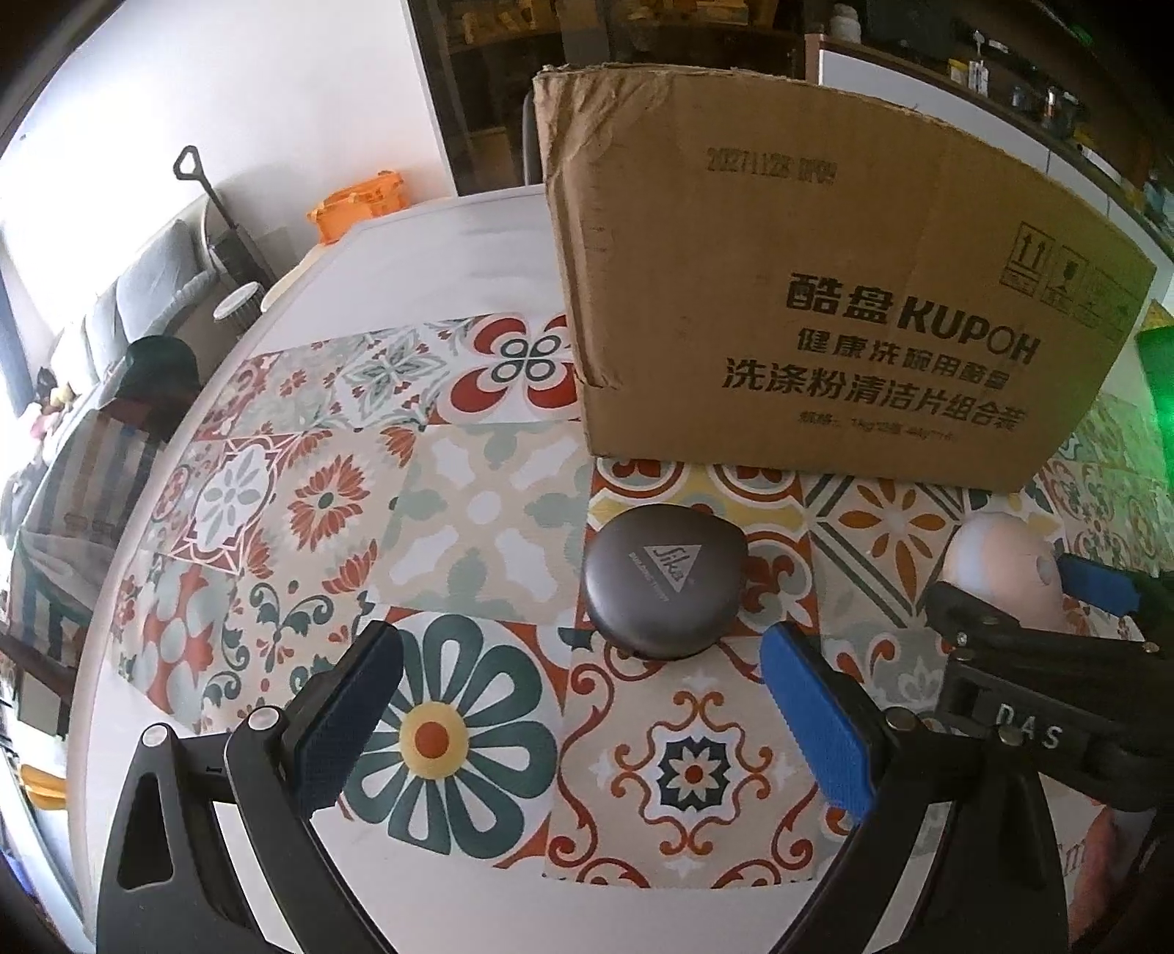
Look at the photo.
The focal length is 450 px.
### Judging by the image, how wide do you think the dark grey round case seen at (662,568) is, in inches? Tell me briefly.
About 2.0 inches.

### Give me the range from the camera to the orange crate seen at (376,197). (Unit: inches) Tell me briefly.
Roughly 40.7 inches from the viewpoint.

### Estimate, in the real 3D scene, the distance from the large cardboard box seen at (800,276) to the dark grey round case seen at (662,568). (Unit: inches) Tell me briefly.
Straight line: 3.9 inches.

